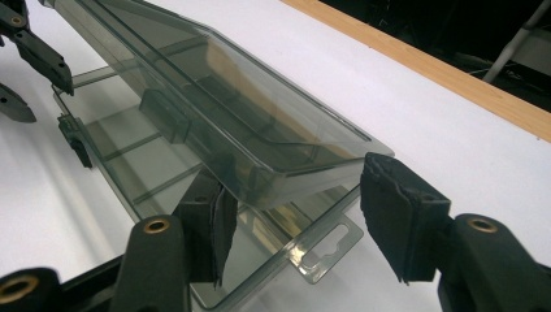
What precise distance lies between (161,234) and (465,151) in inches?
10.67

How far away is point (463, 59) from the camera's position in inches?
65.23

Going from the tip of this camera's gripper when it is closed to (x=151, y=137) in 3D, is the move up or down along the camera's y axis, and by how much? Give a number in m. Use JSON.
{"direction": "up", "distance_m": 0.022}

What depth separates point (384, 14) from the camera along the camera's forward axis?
159.3 centimetres

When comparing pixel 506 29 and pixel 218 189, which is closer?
pixel 218 189

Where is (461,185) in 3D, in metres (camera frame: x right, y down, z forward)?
(0.149, 0.023, 0.224)

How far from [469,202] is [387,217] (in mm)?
178

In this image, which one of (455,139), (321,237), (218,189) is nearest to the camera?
(218,189)

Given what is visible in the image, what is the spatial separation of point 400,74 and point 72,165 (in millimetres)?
330

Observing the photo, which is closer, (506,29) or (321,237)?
(321,237)

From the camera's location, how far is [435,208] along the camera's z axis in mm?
68

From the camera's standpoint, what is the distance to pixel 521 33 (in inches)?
46.07

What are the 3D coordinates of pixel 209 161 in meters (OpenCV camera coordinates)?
(-0.019, 0.002, 0.080)

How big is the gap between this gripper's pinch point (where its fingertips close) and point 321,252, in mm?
51

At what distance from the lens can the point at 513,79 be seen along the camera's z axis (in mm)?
1547

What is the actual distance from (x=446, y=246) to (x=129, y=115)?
0.247 m

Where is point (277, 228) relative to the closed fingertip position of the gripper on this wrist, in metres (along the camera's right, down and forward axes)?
(-0.007, 0.040, 0.069)

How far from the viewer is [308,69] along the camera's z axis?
314 millimetres

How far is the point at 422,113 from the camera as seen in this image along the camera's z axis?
279 mm

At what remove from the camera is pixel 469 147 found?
0.253 metres

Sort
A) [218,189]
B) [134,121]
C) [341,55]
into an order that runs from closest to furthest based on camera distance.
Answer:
[218,189]
[134,121]
[341,55]

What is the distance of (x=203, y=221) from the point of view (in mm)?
68

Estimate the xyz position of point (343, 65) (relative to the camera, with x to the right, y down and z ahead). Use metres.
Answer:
(0.079, -0.104, 0.325)

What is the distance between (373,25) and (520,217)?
1.620 meters

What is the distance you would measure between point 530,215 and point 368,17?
4.940ft

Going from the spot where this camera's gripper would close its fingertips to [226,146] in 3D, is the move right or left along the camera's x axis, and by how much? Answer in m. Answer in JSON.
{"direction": "left", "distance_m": 0.022}
